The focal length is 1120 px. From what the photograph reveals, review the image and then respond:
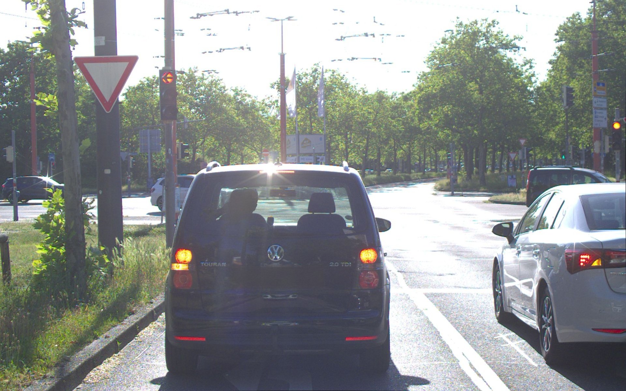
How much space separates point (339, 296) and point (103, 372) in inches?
77.3

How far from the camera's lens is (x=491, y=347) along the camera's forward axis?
1006cm

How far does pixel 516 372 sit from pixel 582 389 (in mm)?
774

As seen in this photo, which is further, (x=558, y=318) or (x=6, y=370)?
(x=558, y=318)

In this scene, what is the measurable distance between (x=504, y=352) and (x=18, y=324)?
4210mm

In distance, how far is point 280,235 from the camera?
9969 millimetres

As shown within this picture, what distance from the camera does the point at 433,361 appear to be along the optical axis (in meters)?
9.35

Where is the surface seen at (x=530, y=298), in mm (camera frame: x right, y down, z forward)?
(2014, 977, 10219)

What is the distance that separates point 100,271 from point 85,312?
159 cm

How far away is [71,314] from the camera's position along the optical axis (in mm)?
10629

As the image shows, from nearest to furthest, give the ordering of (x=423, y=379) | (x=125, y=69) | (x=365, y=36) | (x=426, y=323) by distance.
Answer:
(x=423, y=379)
(x=426, y=323)
(x=125, y=69)
(x=365, y=36)

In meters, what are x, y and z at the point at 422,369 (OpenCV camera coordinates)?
(0.90, 1.42, 9.02)

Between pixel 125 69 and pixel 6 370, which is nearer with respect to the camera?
pixel 6 370

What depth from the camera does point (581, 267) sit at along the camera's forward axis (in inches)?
330

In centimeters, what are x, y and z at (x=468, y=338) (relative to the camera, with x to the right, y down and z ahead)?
(150, 139, 1063)

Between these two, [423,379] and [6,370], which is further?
[423,379]

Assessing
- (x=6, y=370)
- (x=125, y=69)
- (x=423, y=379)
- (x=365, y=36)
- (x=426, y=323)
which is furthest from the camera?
(x=365, y=36)

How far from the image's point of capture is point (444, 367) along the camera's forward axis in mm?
9069

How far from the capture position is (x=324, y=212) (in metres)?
8.08

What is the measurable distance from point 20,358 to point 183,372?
1.21m

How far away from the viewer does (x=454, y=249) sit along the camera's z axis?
24.2 m

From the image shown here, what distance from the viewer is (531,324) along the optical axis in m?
10.2

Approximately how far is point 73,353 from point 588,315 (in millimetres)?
3978
